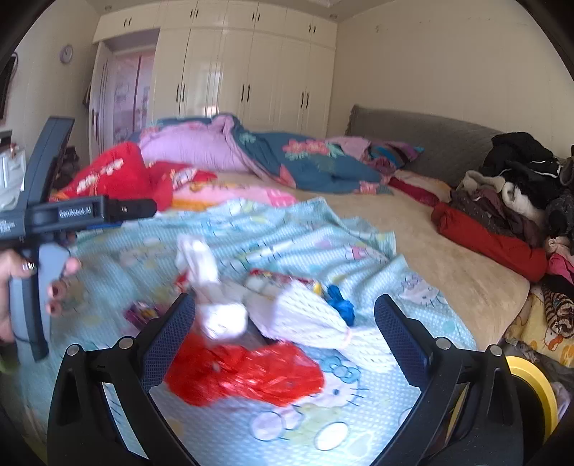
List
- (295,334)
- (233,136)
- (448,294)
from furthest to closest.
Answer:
(233,136) > (448,294) > (295,334)

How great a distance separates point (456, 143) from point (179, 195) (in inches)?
63.99

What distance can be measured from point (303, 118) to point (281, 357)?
120.82 inches

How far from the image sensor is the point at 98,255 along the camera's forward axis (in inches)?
12.28

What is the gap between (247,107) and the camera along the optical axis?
7.913ft

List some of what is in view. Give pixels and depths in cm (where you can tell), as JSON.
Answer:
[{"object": "white mesh sleeve", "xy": [309, 315]}, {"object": "crumpled red plastic bag", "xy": [248, 376], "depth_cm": 16.0}, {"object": "yellow-rimmed bin", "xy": [533, 384]}]

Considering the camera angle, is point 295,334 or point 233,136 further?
point 233,136

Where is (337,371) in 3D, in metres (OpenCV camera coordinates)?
(0.056, 0.149, 0.201)

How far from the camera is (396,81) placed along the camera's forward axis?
161.7 cm

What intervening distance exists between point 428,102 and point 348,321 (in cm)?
204.5

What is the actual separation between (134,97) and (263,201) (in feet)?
11.26

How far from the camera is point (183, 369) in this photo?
142 millimetres

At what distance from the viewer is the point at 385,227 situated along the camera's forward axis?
0.64m

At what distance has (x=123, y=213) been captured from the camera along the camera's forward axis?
0.14m

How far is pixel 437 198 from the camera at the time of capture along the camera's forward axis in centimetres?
100.2

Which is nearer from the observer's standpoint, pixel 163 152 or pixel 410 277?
pixel 410 277

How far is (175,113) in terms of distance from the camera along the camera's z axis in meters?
2.12

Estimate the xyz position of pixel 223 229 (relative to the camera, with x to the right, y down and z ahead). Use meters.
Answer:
(-0.133, -0.011, 0.457)
